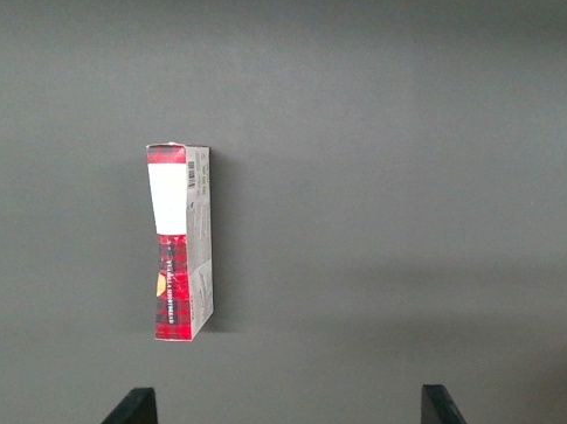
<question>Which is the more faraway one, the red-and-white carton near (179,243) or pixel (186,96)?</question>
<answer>pixel (186,96)</answer>
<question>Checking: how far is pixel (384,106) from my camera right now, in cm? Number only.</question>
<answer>51.4</answer>
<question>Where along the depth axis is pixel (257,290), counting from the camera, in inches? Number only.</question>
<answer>21.7</answer>
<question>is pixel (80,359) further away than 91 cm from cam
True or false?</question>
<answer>false</answer>
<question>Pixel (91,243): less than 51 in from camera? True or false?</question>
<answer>true</answer>
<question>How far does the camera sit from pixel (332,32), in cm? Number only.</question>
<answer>50.8</answer>
